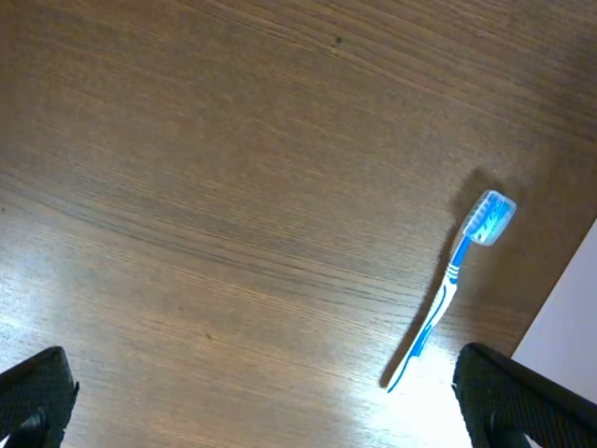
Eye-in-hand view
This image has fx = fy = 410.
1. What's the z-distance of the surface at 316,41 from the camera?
That's 259mm.
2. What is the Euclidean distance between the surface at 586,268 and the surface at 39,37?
About 404mm apart.
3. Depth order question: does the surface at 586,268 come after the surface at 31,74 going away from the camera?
yes
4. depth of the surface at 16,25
About 245mm.
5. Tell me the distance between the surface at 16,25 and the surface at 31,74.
My estimate is 30mm.
